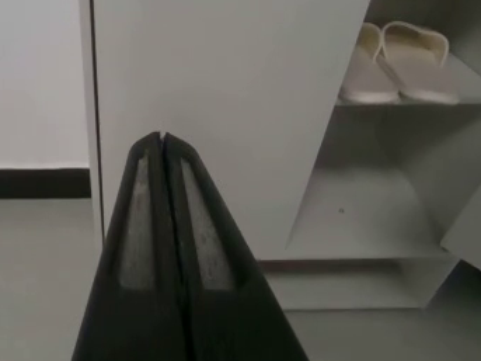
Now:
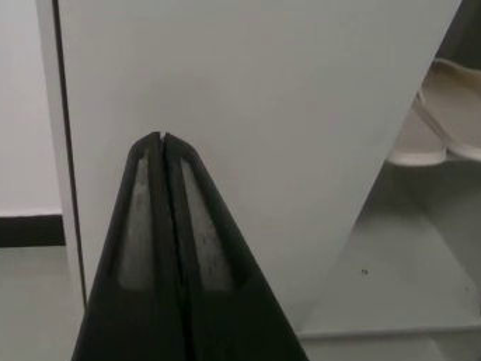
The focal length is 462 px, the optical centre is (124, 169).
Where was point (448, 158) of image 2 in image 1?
[399, 98]
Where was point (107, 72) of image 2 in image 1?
[131, 8]
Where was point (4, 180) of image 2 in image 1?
[33, 134]
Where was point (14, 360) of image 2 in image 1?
[40, 286]
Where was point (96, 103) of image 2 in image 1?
[122, 33]
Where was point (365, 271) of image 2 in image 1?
[342, 210]
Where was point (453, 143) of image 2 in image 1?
[405, 88]
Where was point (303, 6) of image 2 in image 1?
out of view
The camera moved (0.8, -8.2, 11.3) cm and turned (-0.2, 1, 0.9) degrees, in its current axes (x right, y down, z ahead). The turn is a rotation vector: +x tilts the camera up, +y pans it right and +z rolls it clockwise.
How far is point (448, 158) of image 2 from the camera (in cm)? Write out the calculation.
In image 1: (399, 98)
Lens distortion: small
Without the rotation = (399, 98) rotated by (0.2, -1, -0.9) degrees = (387, 93)
Disparity in y = 93 - 158 = -65 px
Pixels from centre = 93 - 169 = -76 px
Depth = (focal length * move down - pixels from centre * move ahead) / disparity = (462 * (-8.2) - (-76) * 11.3) / (-65) = (-3788.4 - (-858.8)) / (-65) = -2929.6 / (-65) = 45.1 cm
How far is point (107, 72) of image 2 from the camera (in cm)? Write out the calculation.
In image 1: (131, 8)
Lens distortion: small
Without the rotation = (131, 8) rotated by (0.2, -1, -0.9) degrees = (120, 6)
Disparity in y = 6 - 72 = -66 px
Pixels from centre = 6 - 169 = -163 px
Depth = (focal length * move down - pixels from centre * move ahead) / disparity = (462 * (-8.2) - (-163) * 11.3) / (-66) = (-3788.4 - (-1841.9)) / (-66) = -1946.5 / (-66) = 29.5 cm
